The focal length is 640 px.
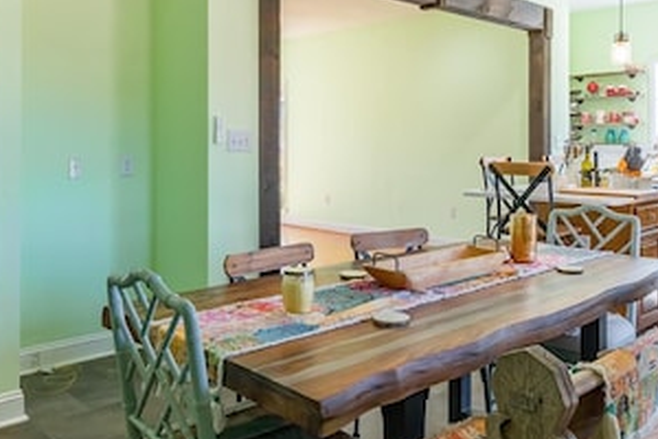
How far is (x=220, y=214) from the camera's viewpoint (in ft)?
11.7

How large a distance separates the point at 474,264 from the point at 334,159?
632cm

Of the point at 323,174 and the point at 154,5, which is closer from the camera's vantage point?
the point at 154,5

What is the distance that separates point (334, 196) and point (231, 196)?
4932mm

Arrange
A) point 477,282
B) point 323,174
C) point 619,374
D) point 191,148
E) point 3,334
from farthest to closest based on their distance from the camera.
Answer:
1. point 323,174
2. point 191,148
3. point 3,334
4. point 477,282
5. point 619,374

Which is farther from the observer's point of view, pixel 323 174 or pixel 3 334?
pixel 323 174

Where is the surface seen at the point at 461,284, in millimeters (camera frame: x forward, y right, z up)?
(2133, 439, -206)

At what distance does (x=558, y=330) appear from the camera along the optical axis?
1.80 metres

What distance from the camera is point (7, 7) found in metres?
2.77

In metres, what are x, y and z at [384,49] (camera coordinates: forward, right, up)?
(7.66, 0.69, 2.09)

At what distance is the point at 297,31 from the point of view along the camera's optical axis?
27.1 ft

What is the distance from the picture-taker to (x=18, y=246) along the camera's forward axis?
2.92 meters

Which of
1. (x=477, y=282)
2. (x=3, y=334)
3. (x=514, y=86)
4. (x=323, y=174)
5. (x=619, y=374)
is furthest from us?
(x=323, y=174)

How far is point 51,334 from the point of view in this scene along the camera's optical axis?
11.9ft

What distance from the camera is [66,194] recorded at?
3596 mm

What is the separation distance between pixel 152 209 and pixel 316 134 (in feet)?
16.1

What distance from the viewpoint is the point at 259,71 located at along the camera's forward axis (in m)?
3.66

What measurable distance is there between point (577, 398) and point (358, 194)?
7.31 m

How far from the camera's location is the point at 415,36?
7303mm

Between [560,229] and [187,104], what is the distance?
233cm

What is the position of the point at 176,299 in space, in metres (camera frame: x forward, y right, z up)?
(1.33, -0.31, -0.16)

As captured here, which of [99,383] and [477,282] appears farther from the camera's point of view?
[99,383]

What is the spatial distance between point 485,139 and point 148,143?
3.93 m
